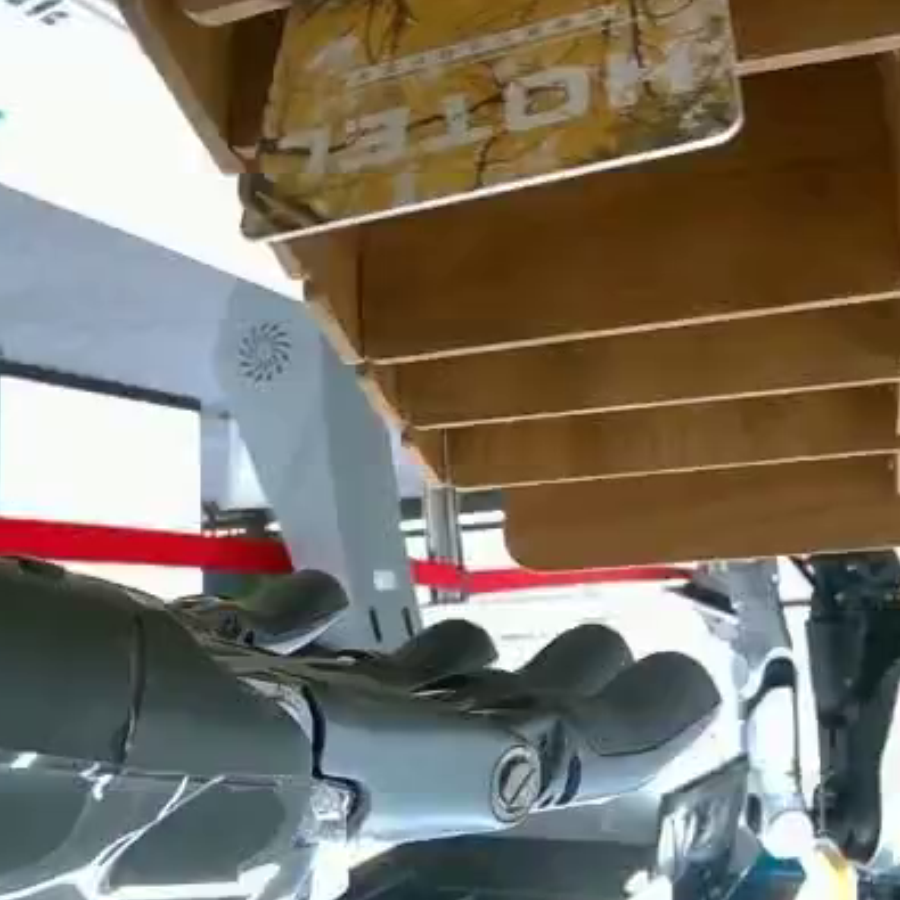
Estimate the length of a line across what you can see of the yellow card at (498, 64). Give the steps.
True size ≈ 5.5 cm
Opposite edges: (259, 118), (728, 13)
Size in pixels = √((728 - 259)² + (118 - 13)²) = 481 px
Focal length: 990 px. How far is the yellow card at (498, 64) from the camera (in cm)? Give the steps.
Depth = focal length × true size / size in pixels = 990 × 5.5 / 481 = 11.3 cm
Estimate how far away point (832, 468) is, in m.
0.228
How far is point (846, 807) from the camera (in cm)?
182.5
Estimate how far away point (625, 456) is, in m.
0.218
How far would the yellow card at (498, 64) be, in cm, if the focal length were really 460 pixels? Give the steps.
Depth = focal length × true size / size in pixels = 460 × 5.5 / 481 = 5.3 cm
